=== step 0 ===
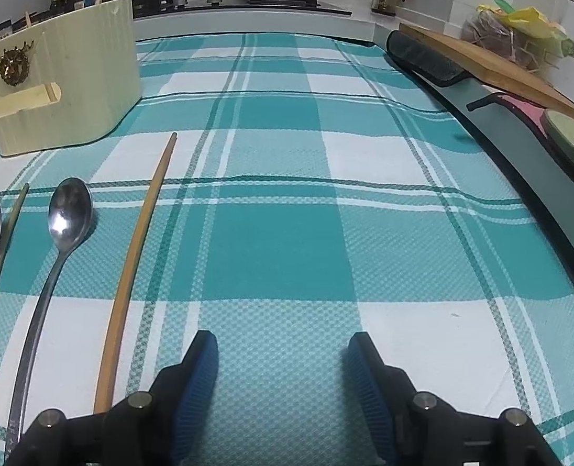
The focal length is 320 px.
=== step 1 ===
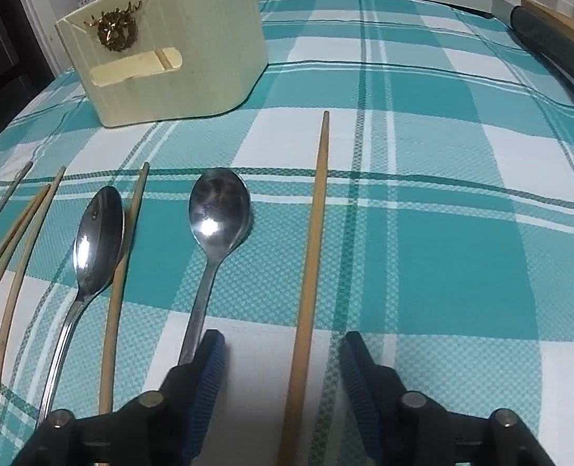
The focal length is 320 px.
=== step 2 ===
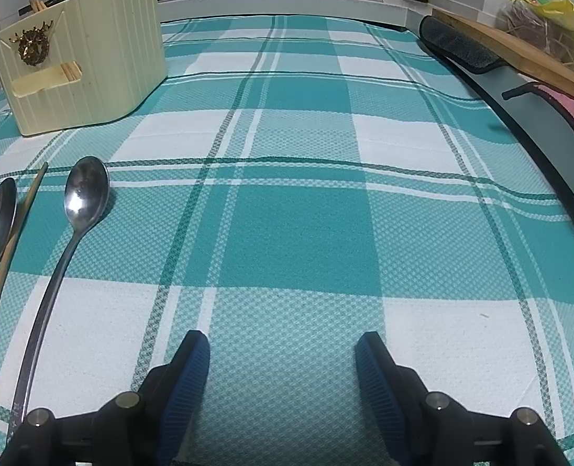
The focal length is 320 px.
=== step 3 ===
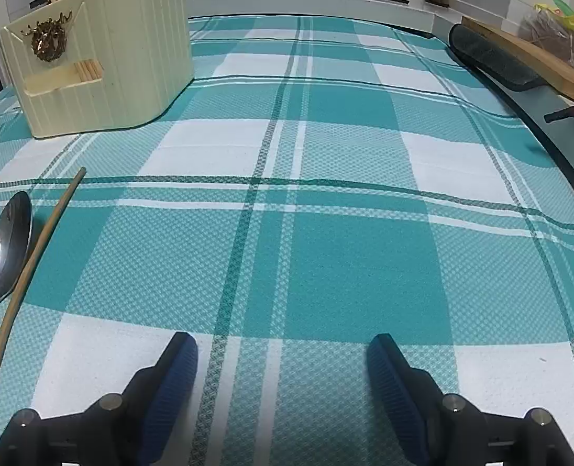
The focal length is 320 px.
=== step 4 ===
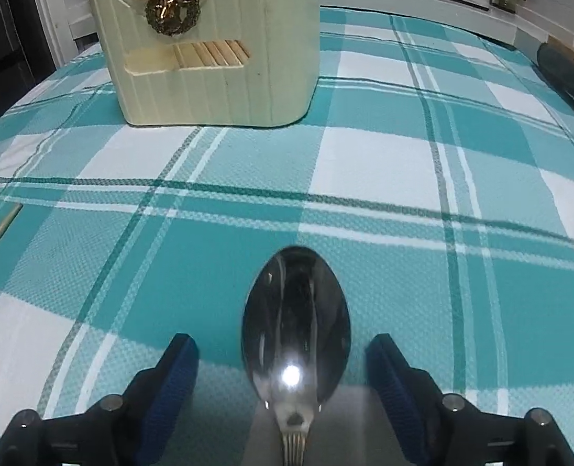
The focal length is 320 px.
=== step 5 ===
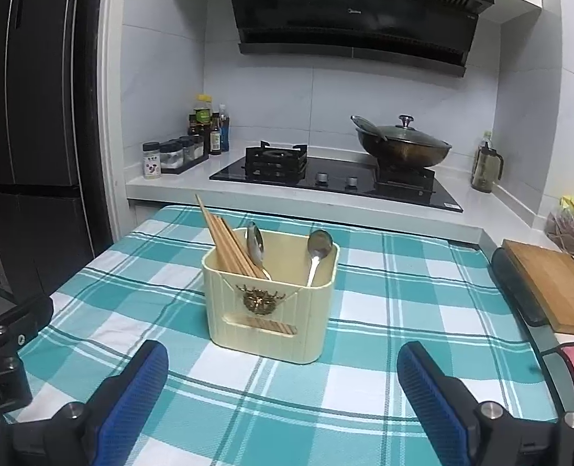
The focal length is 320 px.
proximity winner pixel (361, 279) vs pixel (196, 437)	Pixel (196, 437).
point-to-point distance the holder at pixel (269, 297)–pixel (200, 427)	0.170 meters.
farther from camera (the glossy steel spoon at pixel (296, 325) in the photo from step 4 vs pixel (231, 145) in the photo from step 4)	Pixel (231, 145) in the photo from step 4.
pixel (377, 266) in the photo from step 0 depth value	0.164 meters.
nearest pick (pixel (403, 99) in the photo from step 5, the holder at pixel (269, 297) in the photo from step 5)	The holder at pixel (269, 297) in the photo from step 5.
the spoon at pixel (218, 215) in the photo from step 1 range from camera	0.155 meters.
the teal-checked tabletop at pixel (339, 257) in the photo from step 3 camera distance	0.149 meters.
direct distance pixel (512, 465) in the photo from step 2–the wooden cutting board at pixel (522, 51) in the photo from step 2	0.394 meters.
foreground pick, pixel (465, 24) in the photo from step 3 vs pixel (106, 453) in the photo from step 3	Pixel (106, 453) in the photo from step 3.
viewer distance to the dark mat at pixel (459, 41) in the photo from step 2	0.335 meters.
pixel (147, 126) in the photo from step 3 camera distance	0.236 meters.
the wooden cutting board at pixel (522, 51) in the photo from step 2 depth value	0.247 meters.
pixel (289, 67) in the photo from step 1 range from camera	0.292 meters.
